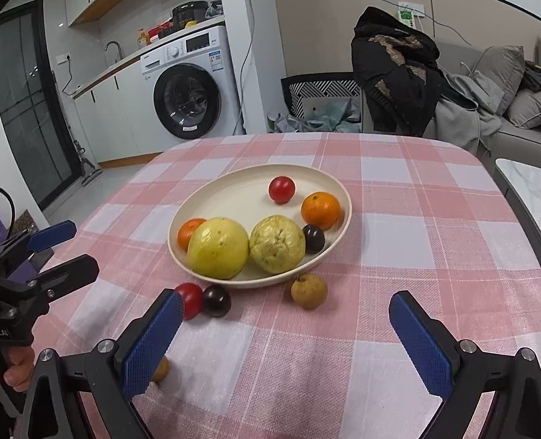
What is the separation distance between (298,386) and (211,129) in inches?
55.79

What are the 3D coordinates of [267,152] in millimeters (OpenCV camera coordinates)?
(-6, -123, 441)

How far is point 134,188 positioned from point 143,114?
147.8 centimetres

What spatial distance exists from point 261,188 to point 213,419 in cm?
27.0

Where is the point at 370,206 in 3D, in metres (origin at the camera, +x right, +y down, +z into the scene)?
(0.116, -0.016, 0.273)

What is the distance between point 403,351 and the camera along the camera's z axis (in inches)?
5.53

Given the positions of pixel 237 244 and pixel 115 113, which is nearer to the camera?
pixel 237 244

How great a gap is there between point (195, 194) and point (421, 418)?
1.072 feet

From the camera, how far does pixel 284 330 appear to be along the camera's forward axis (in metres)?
0.177

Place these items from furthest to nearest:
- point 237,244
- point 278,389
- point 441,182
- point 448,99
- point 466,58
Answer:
point 466,58
point 448,99
point 441,182
point 237,244
point 278,389

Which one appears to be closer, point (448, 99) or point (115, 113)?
point (448, 99)

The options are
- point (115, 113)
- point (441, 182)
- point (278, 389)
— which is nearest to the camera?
point (278, 389)

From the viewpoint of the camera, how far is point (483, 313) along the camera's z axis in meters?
0.138

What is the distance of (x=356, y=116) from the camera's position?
4.951 feet

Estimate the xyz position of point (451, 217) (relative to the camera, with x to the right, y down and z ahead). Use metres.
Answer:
(0.208, -0.003, 0.232)

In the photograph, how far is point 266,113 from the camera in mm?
1313

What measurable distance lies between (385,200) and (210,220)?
0.203m

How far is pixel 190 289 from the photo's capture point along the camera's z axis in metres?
0.192

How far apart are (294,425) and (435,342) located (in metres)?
0.113

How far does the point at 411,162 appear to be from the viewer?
339 mm

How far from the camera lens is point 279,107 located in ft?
4.910

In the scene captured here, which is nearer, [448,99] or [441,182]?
[441,182]

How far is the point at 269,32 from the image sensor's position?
3.926 ft
